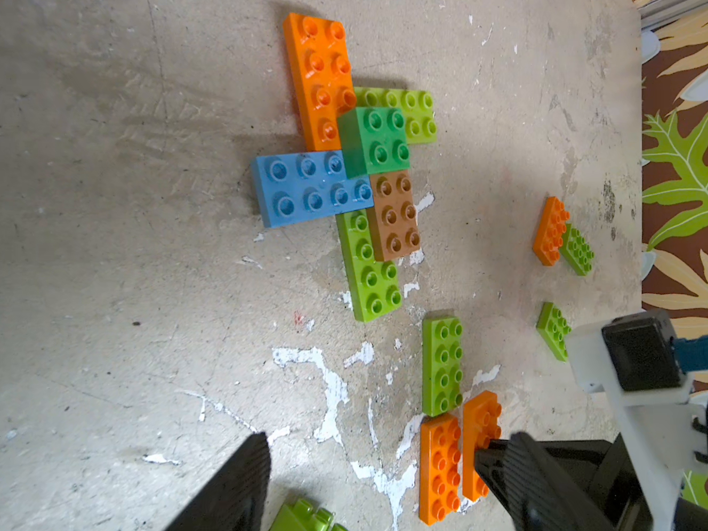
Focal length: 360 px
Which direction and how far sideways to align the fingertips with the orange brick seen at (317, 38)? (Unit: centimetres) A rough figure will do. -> I'd say 4 centimetres to the left.
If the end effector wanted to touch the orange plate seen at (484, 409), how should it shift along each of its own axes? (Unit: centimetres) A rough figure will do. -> It's 7 centimetres to the right, 12 centimetres down and 12 centimetres forward in the gripper's frame.
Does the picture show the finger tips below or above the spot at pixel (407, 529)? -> In the picture, the finger tips are above the spot at pixel (407, 529).
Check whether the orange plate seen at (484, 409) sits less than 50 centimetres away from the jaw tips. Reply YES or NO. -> YES
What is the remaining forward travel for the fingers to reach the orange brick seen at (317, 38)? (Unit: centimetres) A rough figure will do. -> 15 centimetres in the pointing direction.
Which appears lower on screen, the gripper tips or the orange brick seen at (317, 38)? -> The gripper tips are lower in the picture.
